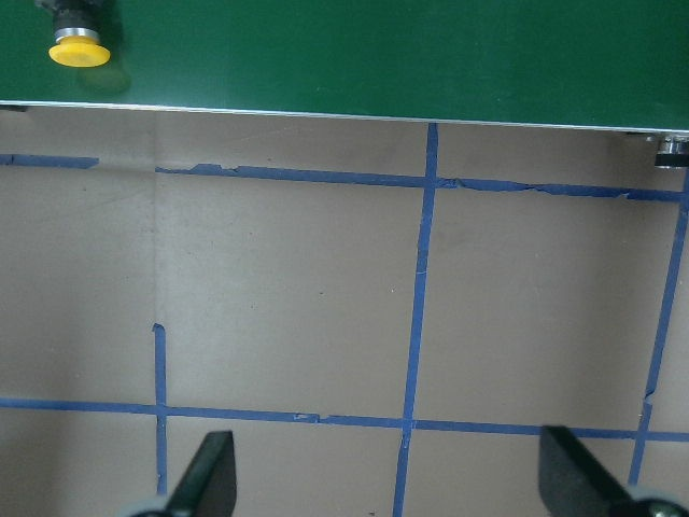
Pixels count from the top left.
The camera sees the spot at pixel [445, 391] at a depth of 19.4 inches.
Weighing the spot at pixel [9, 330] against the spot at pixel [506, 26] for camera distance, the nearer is the spot at pixel [506, 26].
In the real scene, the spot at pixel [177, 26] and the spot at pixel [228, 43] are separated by 1.5 inches, point to point.
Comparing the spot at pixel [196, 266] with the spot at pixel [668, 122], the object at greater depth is the spot at pixel [196, 266].
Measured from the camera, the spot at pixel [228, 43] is 14.4 inches away.
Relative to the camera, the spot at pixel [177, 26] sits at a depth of 14.3 inches.
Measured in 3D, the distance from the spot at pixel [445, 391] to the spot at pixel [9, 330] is 16.8 inches.
